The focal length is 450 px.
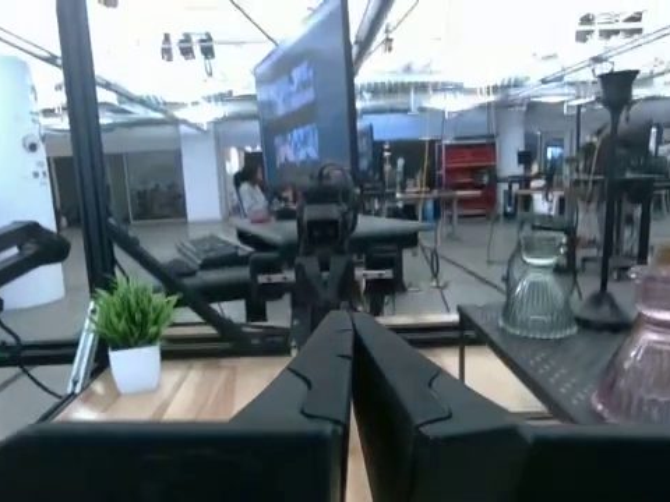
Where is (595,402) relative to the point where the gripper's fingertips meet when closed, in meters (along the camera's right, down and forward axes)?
(0.159, 0.076, 0.183)

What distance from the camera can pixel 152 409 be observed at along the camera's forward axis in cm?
56.7

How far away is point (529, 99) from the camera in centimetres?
475.7

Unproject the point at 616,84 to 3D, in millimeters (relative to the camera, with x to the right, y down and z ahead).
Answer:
(258, -153, 431)

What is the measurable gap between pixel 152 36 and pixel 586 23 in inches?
166.80

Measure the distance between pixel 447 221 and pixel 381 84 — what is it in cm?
156.4

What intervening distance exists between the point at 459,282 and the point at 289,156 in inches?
123.61

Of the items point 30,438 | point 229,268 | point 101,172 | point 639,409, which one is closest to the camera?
point 30,438

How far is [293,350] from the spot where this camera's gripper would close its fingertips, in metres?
0.633

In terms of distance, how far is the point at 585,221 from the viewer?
153.03 inches

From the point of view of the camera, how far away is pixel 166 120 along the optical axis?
4.357m

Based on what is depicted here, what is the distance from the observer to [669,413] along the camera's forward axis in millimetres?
254

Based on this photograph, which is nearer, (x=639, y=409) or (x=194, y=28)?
(x=639, y=409)

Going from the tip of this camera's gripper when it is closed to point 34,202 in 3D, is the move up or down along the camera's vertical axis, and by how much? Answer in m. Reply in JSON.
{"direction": "up", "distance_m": 0.396}

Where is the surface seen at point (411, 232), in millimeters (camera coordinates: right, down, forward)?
(200, -50, 1220)

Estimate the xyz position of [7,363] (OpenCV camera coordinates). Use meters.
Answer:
(-0.540, 0.186, 0.713)

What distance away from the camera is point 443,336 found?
29.89 inches

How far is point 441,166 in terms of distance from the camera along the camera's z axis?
4793mm

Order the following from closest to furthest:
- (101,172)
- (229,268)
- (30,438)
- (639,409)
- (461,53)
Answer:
(30,438)
(639,409)
(101,172)
(229,268)
(461,53)

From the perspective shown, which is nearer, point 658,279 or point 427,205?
point 658,279

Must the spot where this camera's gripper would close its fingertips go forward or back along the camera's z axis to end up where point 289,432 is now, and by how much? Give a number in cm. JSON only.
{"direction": "back", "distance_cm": 7.4}

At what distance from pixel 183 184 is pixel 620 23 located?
14.685 ft

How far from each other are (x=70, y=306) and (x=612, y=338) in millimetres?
3864

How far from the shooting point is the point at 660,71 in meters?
4.425

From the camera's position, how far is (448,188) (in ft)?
15.792

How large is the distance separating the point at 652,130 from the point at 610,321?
4.539 m

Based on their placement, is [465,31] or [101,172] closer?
[101,172]
